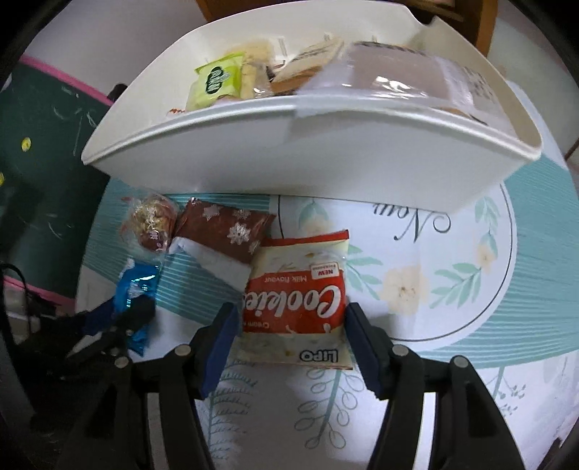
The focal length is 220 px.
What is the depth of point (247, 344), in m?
0.129
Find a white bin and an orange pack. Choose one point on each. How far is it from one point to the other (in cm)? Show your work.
White bin: at (362, 150), depth ≈ 8.5 cm
Orange pack: at (294, 299), depth ≈ 12.5 cm
Offset across the image ≈ 7.7 cm
Depth offset = 12.5 - 8.5 = 4.0 cm
Straight-line distance = sqrt(offset across the image^2 + depth offset^2) = sqrt(7.7^2 + 4.0^2) = 8.7 cm
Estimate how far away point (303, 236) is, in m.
0.142
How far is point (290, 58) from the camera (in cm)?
20.8
